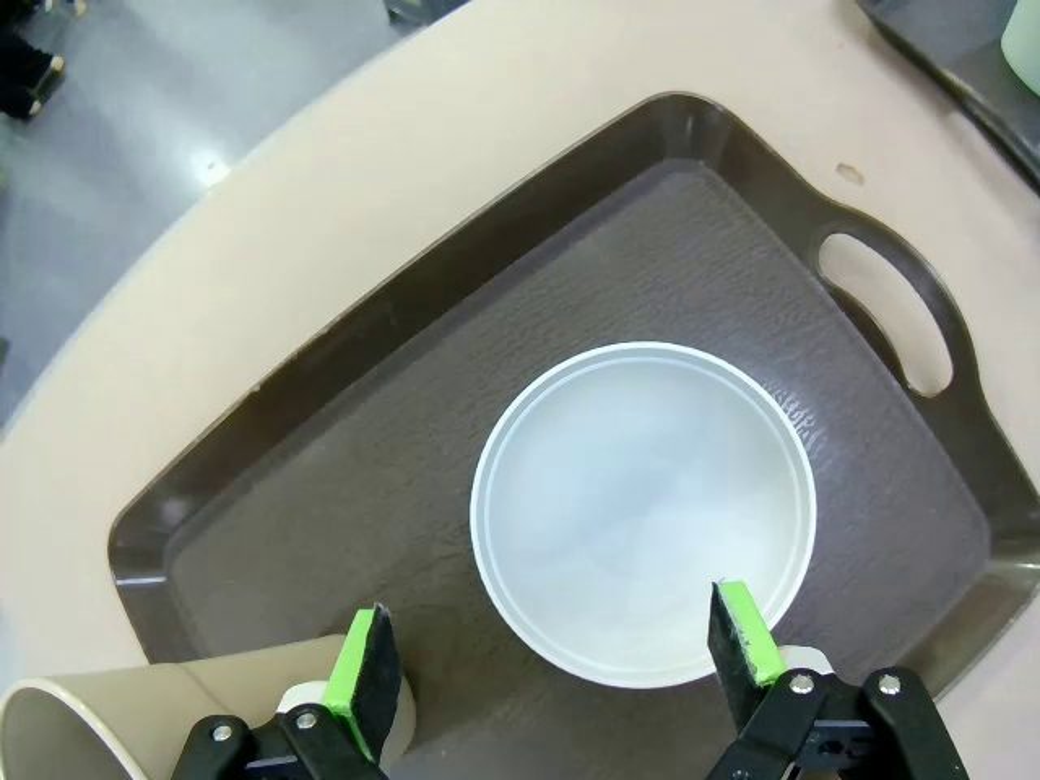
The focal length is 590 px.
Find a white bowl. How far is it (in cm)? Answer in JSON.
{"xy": [642, 502], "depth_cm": 23.2}
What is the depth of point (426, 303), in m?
0.263
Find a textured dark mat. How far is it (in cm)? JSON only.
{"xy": [649, 277], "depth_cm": 25.7}
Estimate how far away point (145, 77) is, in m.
1.683
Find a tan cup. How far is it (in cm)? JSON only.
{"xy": [67, 732], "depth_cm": 12.1}
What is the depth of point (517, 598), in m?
0.191
